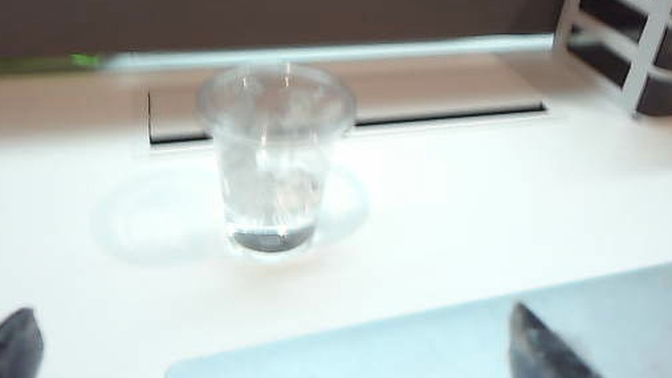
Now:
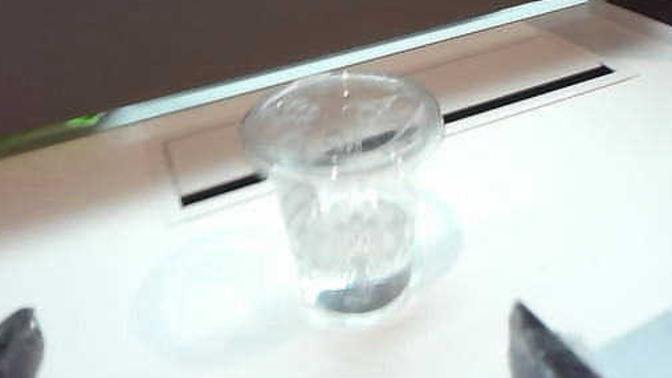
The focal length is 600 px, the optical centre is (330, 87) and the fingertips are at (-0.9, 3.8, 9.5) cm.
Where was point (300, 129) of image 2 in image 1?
[245, 102]
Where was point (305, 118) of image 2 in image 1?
[250, 94]
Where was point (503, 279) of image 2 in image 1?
[393, 249]
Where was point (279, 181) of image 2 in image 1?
[219, 139]
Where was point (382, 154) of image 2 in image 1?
[301, 131]
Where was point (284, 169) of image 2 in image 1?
[225, 131]
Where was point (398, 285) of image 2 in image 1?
[300, 237]
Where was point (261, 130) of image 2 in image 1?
[213, 98]
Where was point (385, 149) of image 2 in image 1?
[304, 128]
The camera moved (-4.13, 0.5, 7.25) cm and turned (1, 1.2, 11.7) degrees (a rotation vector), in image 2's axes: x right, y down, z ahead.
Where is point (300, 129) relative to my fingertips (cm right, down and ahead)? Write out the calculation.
Match in image 1: (245, 102)
Lens distortion: small
With the camera's turn undone = (245, 102) rotated by (-1, -1.2, -11.7) degrees = (238, 131)
Shift in x = 238 - 300 = -62 px
Pixels from centre = 238 - 330 = -92 px
Depth = (focal length × move right - pixels from centre × move ahead) / shift = (600 × (-4.13) - (-92) × 7.25) / (-62) = (-2478 - (-667)) / (-62) = -1811 / (-62) = 29.2 cm
Right of the camera = (x - centre x) × depth / focal length = (300 - 330) × 29.2 / 600 = -1.5 cm
Down from the camera = (y - centre y) × depth / focal length = (129 - 87) × 29.2 / 600 = 2.0 cm
From the fingertips = (right, down, depth) - fingertips = (-1.5, 2.0, 29.2) - (-0.9, 3.8, 9.5) = (-0.6, -1.8, 19.7) cm
Is that point where the fingertips would close? no
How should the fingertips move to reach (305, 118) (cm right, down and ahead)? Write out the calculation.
Match in image 1: (250, 94)
Lens distortion: small
With the camera's turn undone = (250, 94) rotated by (-1, -1.2, -11.7) degrees = (241, 122)
Shift in x = 241 - 305 = -64 px
Pixels from centre = 241 - 330 = -89 px
Depth = (focal length × move right - pixels from centre × move ahead) / shift = (600 × (-4.13) - (-89) × 7.25) / (-64) = (-2478 - (-645.25)) / (-64) = -1832.75 / (-64) = 28.6 cm
Right of the camera = (x - centre x) × depth / focal length = (305 - 330) × 28.6 / 600 = -1.2 cm
Down from the camera = (y - centre y) × depth / focal length = (118 - 87) × 28.6 / 600 = 1.5 cm
From the fingertips = (right, down, depth) - fingertips = (-1.2, 1.5, 28.6) - (-0.9, 3.8, 9.5) = (-0.3, -2.3, 19.1) cm
Is that point where the fingertips would close? no
